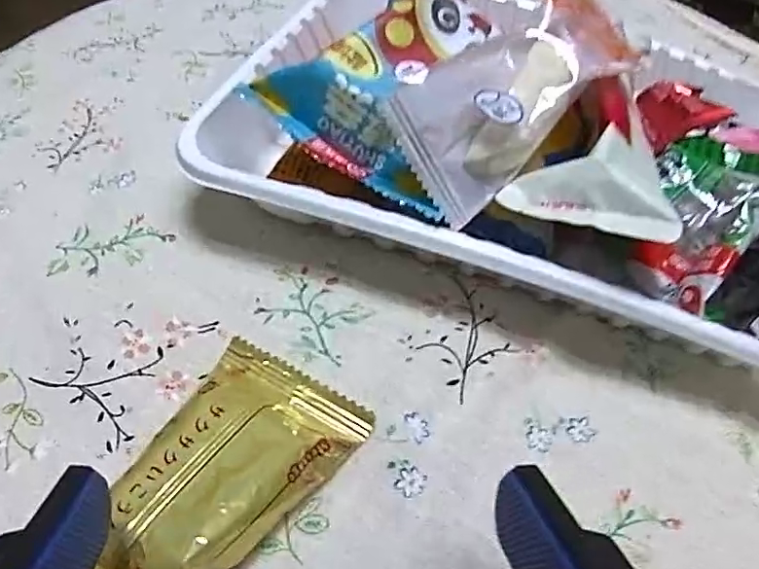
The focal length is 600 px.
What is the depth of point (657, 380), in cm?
17.0
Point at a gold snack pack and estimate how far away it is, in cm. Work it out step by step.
Pixel: (227, 502)
Opposite edges: (144, 448), (263, 541)
Size in pixels = sqrt((263 - 144)^2 + (541 - 448)^2) = 151 px
Physical size ≈ 3.8 cm
Distance from the camera = focal length * physical size / size in pixels = 600 * 3.8 / 151 = 15.1 cm
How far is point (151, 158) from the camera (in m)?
0.246
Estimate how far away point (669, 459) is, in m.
0.154
